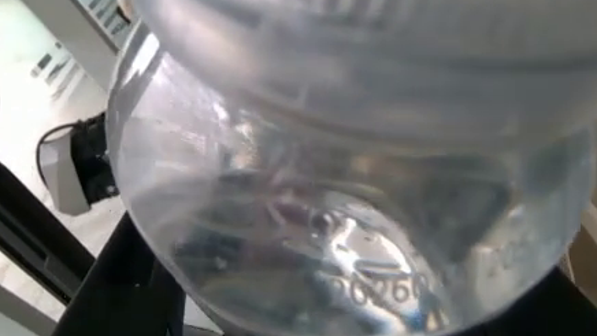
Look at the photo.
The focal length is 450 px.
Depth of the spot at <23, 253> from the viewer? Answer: Its depth is about 320 millimeters.
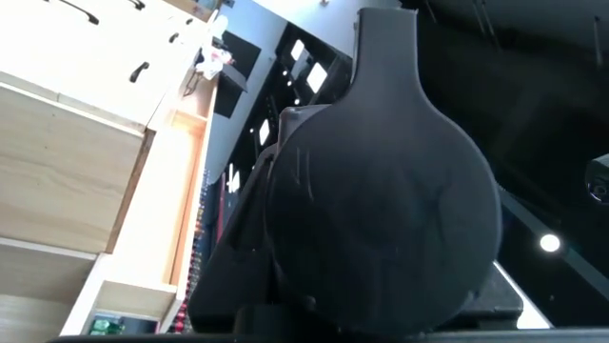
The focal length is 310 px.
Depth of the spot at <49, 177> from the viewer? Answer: Its depth is about 544 millimeters.
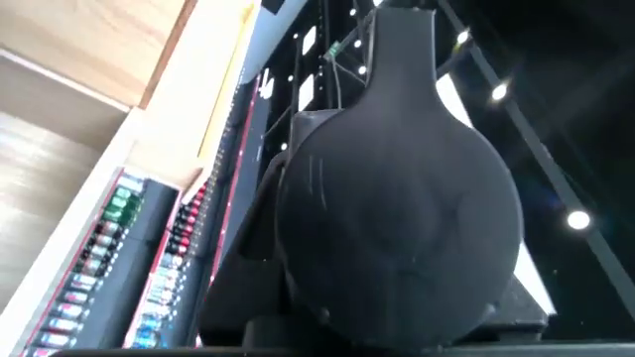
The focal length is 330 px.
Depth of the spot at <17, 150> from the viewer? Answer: Its depth is about 602 millimeters.
